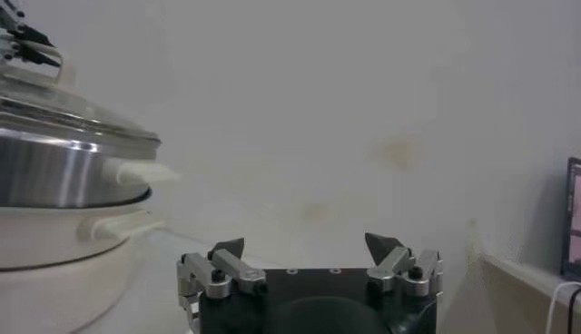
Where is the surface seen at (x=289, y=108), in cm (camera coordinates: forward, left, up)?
(67.2, 0.8, 14.4)

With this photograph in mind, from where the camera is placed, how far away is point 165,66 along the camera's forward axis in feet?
2.281

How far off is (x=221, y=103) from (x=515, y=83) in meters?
0.662

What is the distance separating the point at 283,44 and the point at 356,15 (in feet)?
0.564

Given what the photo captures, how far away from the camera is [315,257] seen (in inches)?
27.18

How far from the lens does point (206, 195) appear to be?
688mm

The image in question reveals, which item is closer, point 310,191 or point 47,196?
point 47,196

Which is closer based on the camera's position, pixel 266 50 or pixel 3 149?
pixel 3 149

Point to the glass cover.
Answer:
(69, 116)

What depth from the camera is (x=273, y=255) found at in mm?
692

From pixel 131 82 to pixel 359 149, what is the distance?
0.554 m

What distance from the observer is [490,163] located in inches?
26.38

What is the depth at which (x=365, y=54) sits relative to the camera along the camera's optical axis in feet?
2.165

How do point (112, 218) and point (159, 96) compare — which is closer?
point (112, 218)

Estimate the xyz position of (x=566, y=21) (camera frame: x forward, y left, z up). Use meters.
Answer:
(0.653, -0.602, 0.332)

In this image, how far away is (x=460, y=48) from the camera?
0.656 meters

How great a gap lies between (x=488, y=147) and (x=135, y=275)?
750 millimetres

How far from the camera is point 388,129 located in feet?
2.191
